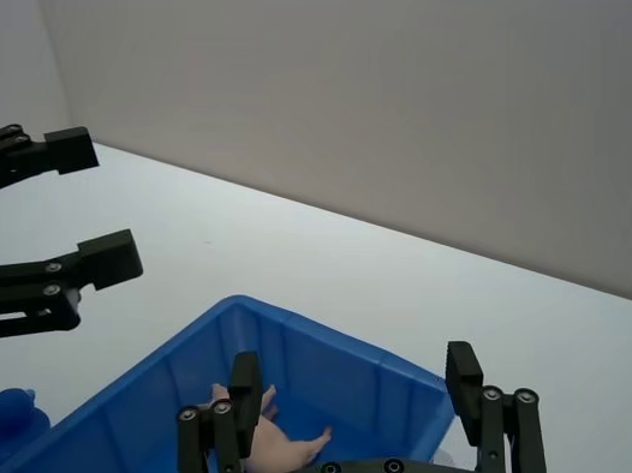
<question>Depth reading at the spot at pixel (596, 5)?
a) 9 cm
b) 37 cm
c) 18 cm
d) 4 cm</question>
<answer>b</answer>
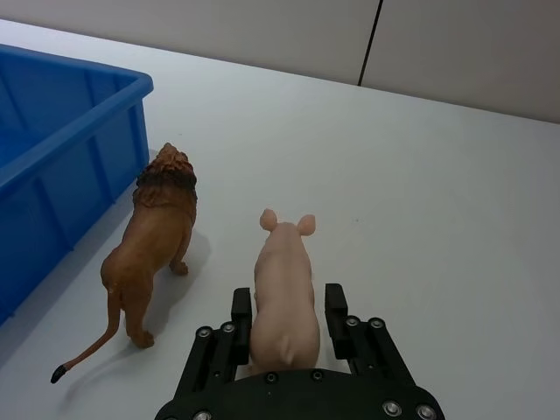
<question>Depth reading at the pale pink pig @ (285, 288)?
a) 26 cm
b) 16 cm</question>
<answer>b</answer>
